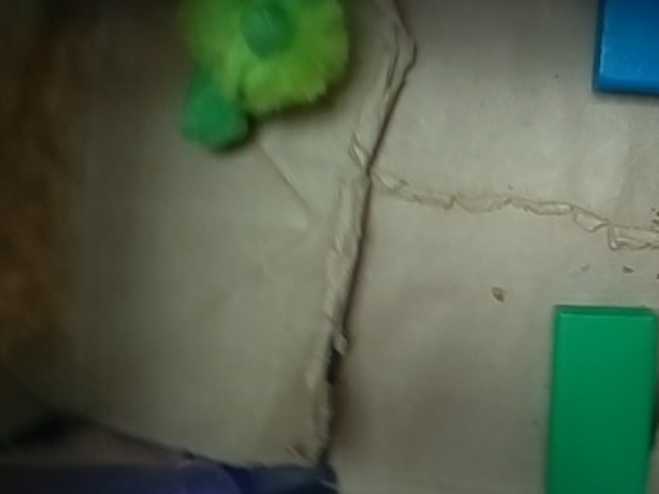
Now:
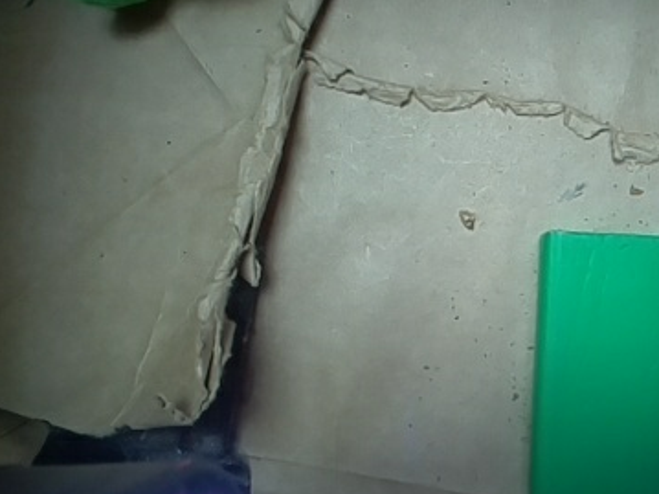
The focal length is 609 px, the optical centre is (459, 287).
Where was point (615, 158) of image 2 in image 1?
[612, 246]
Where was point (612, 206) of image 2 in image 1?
[609, 282]
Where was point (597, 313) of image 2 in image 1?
[596, 370]
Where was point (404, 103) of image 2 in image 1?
[448, 207]
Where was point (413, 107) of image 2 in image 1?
[455, 210]
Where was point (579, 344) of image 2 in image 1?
[583, 393]
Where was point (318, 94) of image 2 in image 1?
[380, 201]
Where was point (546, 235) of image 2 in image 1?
[558, 308]
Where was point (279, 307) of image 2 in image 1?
[356, 361]
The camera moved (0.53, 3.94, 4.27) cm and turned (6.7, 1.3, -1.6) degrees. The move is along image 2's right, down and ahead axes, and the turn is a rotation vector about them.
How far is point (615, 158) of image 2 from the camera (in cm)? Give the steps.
Match in image 1: (612, 246)
Lens distortion: small
Without the rotation = (612, 246) rotated by (-6.7, -1.3, 1.6) degrees = (597, 321)
Disparity in y = 321 − 158 = 163 px
Pixels from centre = 321 − 287 = 34 px
Depth = (focal length × move down − pixels from centre × move ahead) / disparity = (609 × 3.94 − 34 × 4.27) / 163 = (2399.46 − 145.18) / 163 = 2254.28 / 163 = 13.8 cm
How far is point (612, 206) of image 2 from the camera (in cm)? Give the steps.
Match in image 1: (609, 282)
Lens distortion: small
Without the rotation = (609, 282) rotated by (-6.7, -1.3, 1.6) degrees = (594, 357)
Disparity in y = 357 − 206 = 151 px
Pixels from centre = 357 − 287 = 70 px
Depth = (focal length × move down − pixels from centre × move ahead) / disparity = (609 × 3.94 − 70 × 4.27) / 151 = (2399.46 − 298.9) / 151 = 2100.56 / 151 = 13.9 cm
